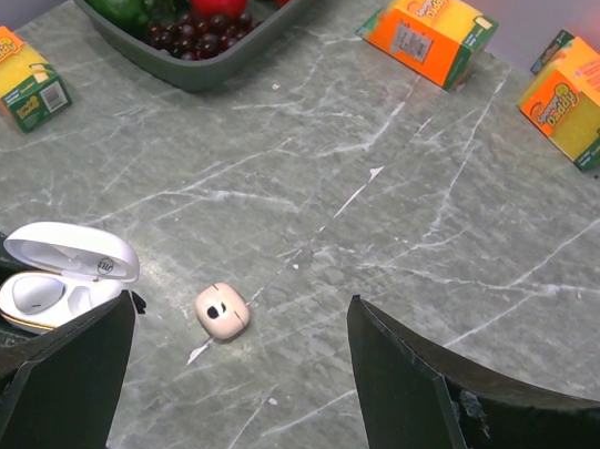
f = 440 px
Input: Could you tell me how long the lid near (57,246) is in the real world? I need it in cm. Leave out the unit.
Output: 5.4
